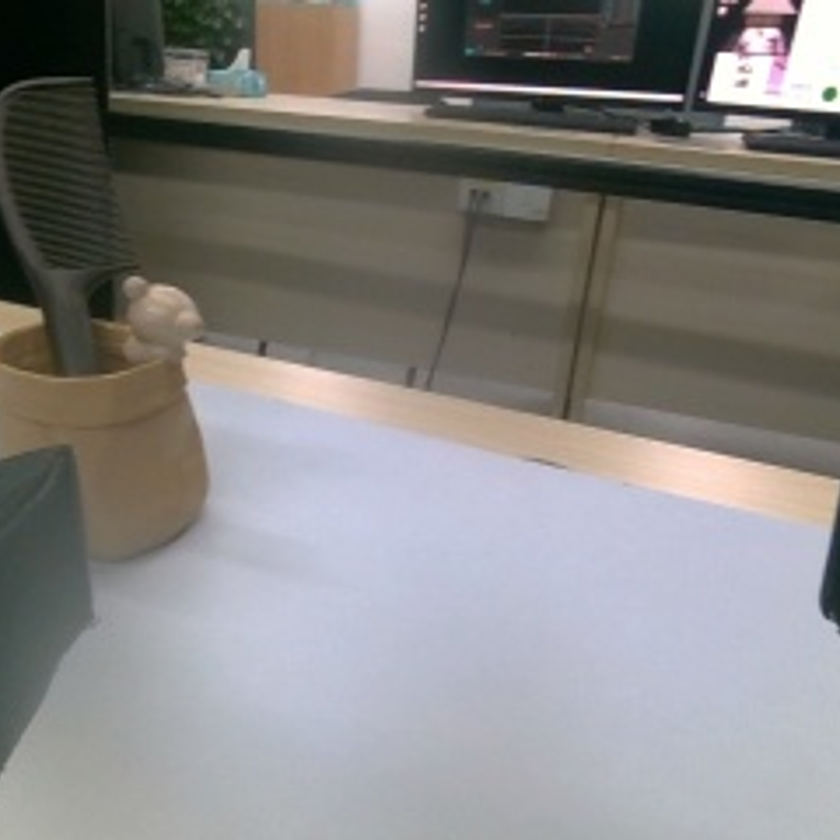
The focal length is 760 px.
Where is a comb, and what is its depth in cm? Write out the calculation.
Pixel: (57, 211)
Edges: (9, 236), (118, 212)
Apparent span = sqrt((118 - 9)^2 + (236 - 212)^2) = 112 px
True span ≈ 4.8 cm
Distance from the camera = focal length * true span / apparent span = 760 * 4.8 / 112 = 32.6 cm
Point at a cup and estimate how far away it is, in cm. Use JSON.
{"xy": [103, 435], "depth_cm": 28.0}
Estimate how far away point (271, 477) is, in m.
0.365
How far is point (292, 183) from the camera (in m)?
1.577
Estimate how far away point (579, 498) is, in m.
0.361
